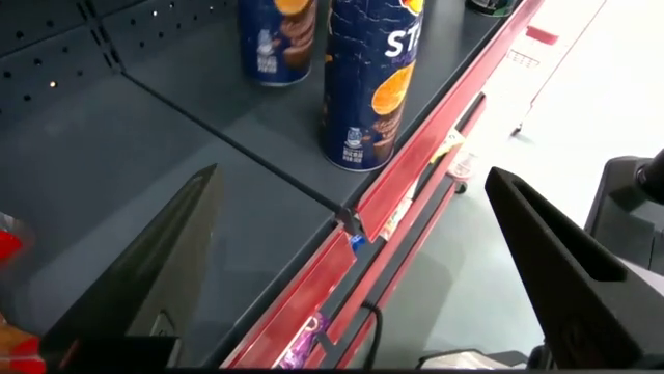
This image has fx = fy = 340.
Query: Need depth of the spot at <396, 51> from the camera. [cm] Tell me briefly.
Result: 22.3 cm or so.
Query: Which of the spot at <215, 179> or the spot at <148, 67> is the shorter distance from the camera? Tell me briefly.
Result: the spot at <215, 179>
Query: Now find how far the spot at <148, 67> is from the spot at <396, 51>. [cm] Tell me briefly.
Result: ~28.6 cm
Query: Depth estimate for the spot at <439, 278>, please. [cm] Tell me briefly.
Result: Close to 123.2 cm.
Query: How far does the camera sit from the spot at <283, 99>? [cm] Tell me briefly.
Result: 35.3 cm or so.
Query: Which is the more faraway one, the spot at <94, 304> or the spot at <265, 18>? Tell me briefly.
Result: Farther: the spot at <265, 18>
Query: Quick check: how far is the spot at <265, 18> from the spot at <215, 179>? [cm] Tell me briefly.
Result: Straight line: 21.1 cm.
